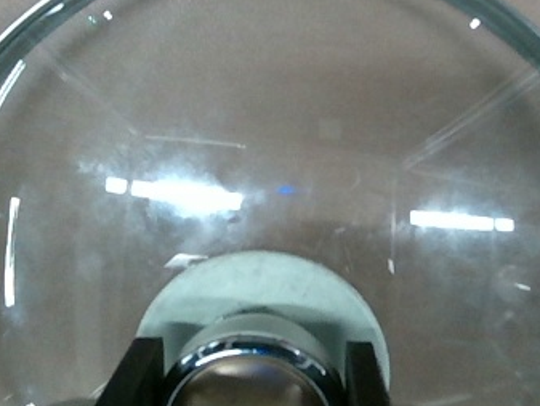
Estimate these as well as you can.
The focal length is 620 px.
does the surface at (x=362, y=376) sit further than 180mm away from the lens
=> No.
What distance is the surface at (x=314, y=304) from the camera at? In mm, please. Roughly is fine. Digits only.
=> 156
What's the straight distance from the surface at (x=255, y=204) over to the surface at (x=314, y=304)? In mm, please. Roughly is fine. Digits only.
=> 55
So how far away from us is the surface at (x=106, y=302) in this picture? In mm, please. Roughly is fine. Digits only.
=> 217
What distance is the surface at (x=489, y=133) from the camera at? In mm, please. Roughly is fine. Digits only.
=> 191
Need depth of the surface at (x=255, y=204) from the camera. In mm, please. Roughly is fine. Digits only.
=> 203
Kindly provide the distance between the surface at (x=362, y=376) and the surface at (x=106, y=302). In mm, please. Roughly is fine. Digits only.
=> 107
How far is the surface at (x=234, y=122) to the surface at (x=489, y=133)? In mm, please. Roughly is fine. Digits only.
=> 80
